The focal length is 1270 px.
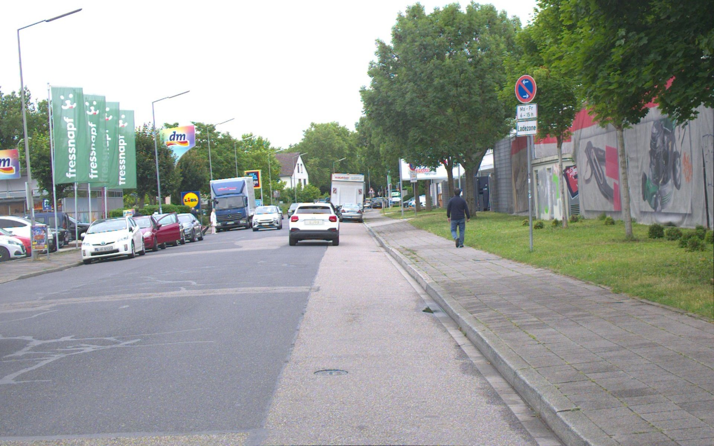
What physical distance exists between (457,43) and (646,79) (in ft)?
139

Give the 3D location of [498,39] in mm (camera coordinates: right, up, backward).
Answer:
(6599, 8149, -58282)

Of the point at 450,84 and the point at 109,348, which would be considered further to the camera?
the point at 450,84

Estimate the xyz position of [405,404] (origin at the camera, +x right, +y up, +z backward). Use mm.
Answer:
(379, -1384, -9512)

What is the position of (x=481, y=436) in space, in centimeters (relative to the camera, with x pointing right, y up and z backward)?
(83, -142, -838)

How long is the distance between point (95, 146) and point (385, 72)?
15.5 m

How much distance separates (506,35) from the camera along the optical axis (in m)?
58.6

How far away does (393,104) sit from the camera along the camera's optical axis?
2343 inches

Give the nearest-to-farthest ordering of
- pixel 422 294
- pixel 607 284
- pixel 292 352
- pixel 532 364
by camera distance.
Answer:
pixel 532 364
pixel 292 352
pixel 607 284
pixel 422 294

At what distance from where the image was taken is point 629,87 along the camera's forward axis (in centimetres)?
1665

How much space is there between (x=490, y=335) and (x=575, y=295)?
4.06m

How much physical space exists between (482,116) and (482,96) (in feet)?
11.7

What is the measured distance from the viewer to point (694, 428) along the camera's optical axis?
7503 millimetres

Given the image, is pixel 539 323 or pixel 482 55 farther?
pixel 482 55

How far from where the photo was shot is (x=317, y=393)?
10147 millimetres

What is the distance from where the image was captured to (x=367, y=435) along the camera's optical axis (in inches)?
326

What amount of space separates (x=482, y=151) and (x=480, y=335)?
160ft

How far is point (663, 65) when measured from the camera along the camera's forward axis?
53.1 ft

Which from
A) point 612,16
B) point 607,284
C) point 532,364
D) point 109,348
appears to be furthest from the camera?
point 607,284

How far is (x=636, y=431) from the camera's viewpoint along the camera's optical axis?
24.8 ft

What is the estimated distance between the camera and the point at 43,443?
816 centimetres

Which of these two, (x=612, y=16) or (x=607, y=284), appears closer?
(x=612, y=16)

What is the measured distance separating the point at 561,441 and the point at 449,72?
5021 cm
